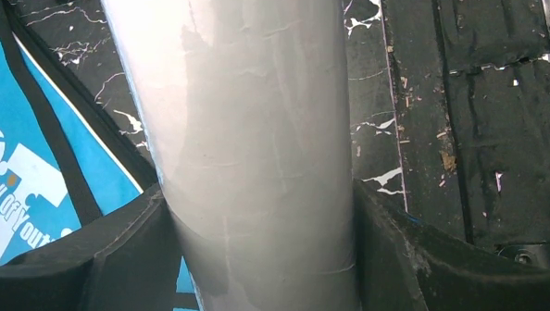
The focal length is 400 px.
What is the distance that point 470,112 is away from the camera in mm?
262

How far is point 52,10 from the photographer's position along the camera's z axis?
15.56 inches

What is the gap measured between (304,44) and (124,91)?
303mm

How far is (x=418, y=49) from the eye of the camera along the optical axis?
0.28m

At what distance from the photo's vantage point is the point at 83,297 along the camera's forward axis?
69 millimetres

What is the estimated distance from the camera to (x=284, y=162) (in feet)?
0.31

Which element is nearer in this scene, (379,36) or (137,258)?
(137,258)

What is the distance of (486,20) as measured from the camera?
26.4 cm

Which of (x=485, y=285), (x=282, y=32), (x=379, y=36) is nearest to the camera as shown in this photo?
(x=485, y=285)

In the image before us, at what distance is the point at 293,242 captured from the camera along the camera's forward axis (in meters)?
0.10

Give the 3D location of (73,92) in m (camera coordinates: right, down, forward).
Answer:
(-0.182, -0.058, 0.360)

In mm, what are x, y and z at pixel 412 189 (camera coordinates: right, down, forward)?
(92, 22, 269)

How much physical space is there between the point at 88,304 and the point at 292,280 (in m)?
0.05

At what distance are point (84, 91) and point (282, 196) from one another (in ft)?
1.08

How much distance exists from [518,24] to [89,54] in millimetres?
352

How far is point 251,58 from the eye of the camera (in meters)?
0.08

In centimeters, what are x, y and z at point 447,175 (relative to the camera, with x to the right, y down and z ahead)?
(11.4, 1.3, 26.5)

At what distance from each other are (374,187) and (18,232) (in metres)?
0.30

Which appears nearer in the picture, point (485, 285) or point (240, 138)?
point (485, 285)

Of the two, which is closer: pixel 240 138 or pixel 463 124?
pixel 240 138

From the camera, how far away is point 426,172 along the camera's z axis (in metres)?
0.27

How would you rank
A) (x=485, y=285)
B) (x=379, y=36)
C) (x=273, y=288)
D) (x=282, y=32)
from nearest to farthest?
(x=485, y=285) → (x=282, y=32) → (x=273, y=288) → (x=379, y=36)

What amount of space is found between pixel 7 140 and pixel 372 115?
33.5 centimetres
